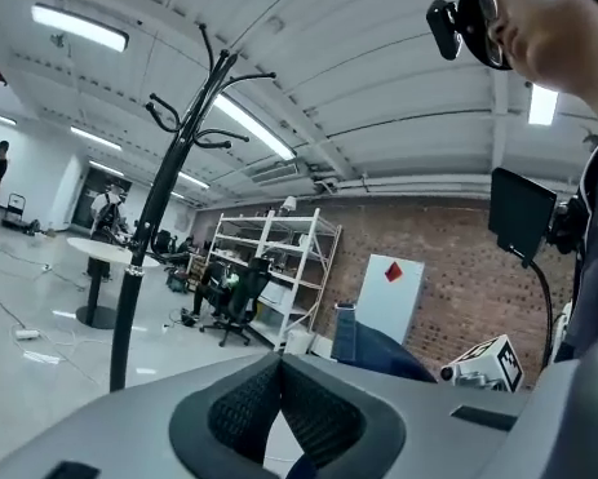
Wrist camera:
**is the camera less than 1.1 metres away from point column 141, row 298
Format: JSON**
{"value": false}

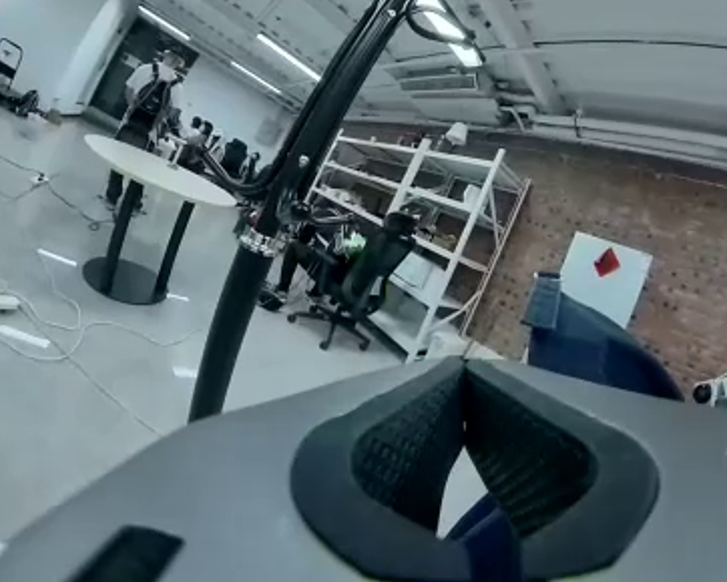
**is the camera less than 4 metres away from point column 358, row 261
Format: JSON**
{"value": true}

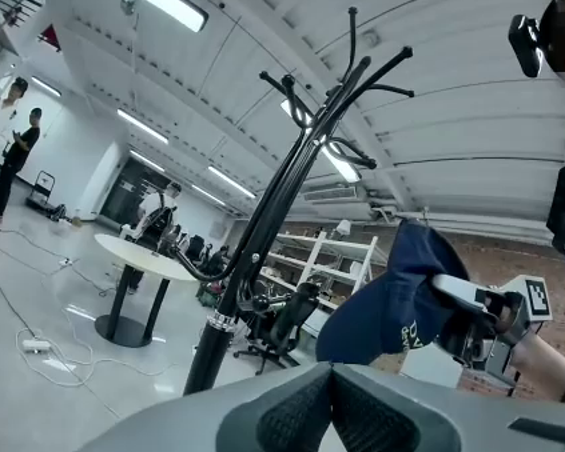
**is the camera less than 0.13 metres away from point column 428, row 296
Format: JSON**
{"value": false}

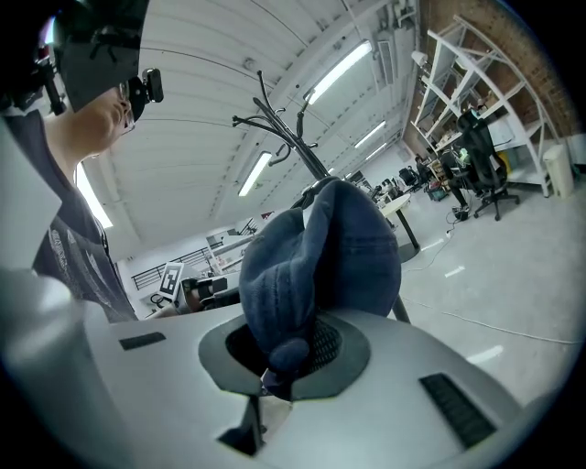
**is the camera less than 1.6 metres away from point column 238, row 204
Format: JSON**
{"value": false}

